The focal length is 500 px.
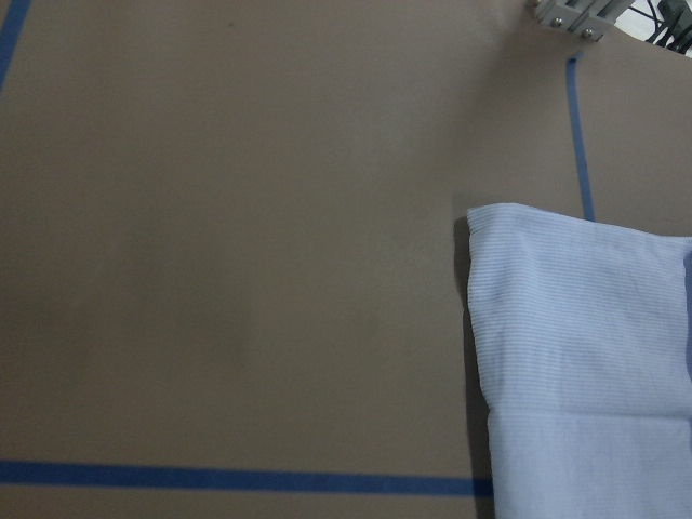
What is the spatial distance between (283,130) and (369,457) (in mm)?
198

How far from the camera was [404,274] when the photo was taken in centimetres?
30.7

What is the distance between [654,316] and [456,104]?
0.202 meters

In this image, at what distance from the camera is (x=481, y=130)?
1.192 ft

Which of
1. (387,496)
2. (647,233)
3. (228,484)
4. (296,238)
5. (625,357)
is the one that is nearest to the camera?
(228,484)

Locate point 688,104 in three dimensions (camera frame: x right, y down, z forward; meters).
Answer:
(0.307, -0.142, 0.449)

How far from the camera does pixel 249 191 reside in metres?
0.293

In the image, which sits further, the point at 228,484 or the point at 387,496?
the point at 387,496

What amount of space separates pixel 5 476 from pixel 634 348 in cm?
35.8

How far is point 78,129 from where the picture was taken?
0.899 feet

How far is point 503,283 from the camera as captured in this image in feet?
1.030

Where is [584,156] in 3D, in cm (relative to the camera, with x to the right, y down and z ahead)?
(18.3, -8.2, 38.7)

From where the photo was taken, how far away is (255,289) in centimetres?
27.6

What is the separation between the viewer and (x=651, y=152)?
41.3 centimetres

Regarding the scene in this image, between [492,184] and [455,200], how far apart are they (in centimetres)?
3.5

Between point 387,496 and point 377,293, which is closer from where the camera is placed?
point 387,496

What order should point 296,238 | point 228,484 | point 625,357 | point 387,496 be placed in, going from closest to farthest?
point 228,484
point 387,496
point 296,238
point 625,357

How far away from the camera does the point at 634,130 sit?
1.361 feet

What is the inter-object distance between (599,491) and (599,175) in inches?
8.92

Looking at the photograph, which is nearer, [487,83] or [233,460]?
[233,460]

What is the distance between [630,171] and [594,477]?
0.783 feet

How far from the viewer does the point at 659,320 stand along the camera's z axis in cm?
34.6

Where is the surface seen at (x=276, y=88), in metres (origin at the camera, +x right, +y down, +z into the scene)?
(-0.045, -0.111, 0.321)
